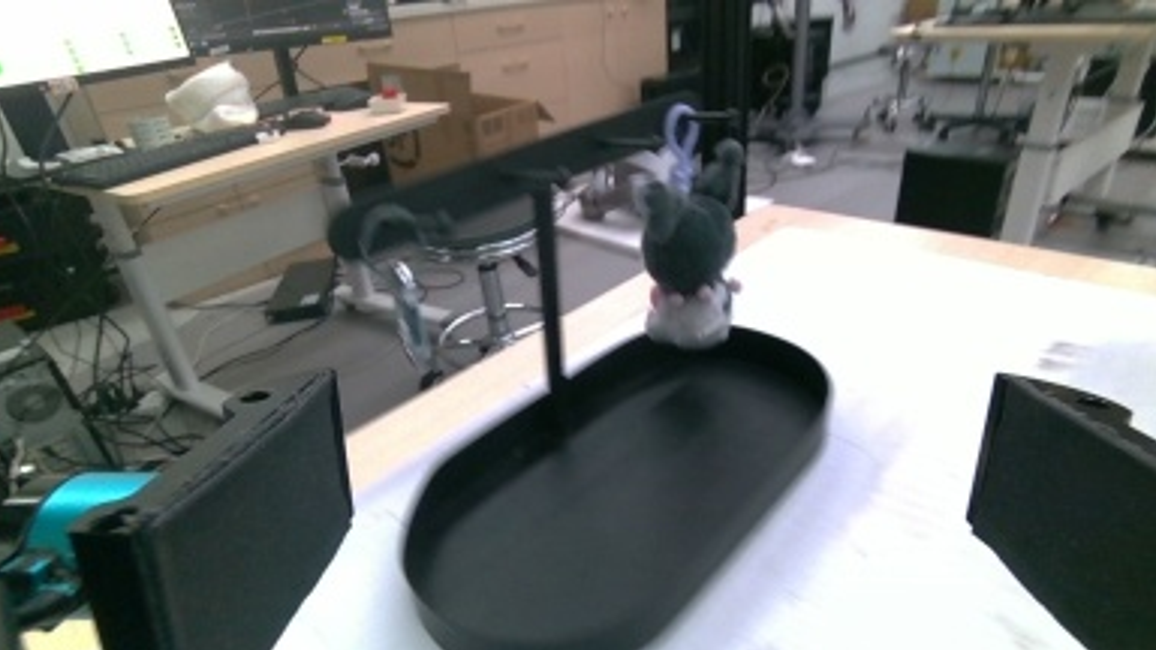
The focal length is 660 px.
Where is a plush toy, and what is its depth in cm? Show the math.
Pixel: (687, 233)
Edge pixels: (641, 243), (731, 245)
Span in pixels = √((731 - 641)² + (245 - 243)²) = 90 px
True span ≈ 5.8 cm
Depth = focal length · true span / span in pixels = 660 · 5.8 / 90 = 42.5 cm
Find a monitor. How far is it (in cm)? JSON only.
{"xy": [31, 43], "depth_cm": 119.4}
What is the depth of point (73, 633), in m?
0.346
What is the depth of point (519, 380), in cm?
52.5
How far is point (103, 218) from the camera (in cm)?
140.5
